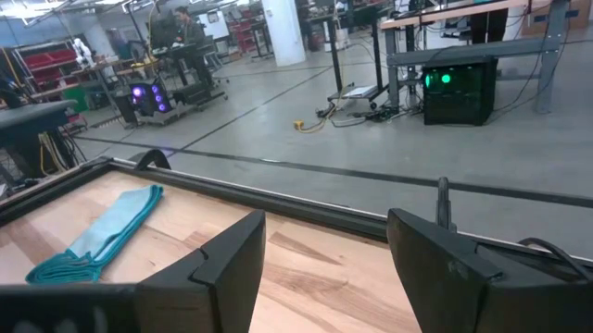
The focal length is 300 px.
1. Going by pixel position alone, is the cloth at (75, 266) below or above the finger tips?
below
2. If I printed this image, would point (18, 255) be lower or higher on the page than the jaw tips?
lower
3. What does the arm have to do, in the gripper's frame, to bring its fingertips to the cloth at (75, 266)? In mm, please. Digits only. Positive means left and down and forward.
[296, 196, 216]
